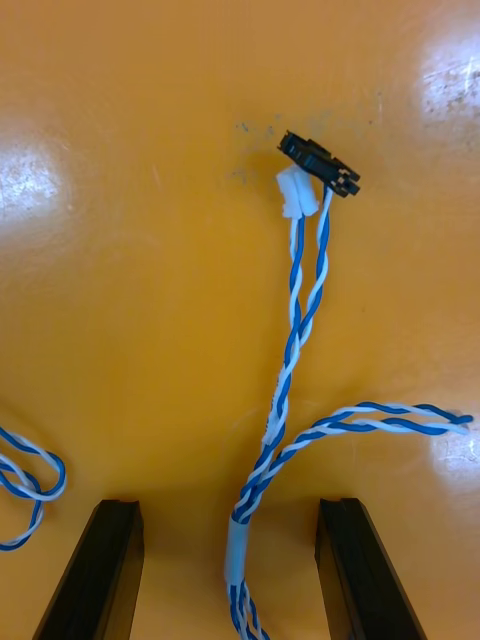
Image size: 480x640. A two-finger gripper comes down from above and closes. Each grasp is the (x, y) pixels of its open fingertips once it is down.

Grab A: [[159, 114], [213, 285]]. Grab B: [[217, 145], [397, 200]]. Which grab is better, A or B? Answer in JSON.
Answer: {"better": "B", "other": "misses"}

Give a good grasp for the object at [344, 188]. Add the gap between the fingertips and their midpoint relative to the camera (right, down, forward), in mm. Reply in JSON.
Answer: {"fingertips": [[292, 66], [318, 270]], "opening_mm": 36, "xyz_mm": [14, -26, 71]}

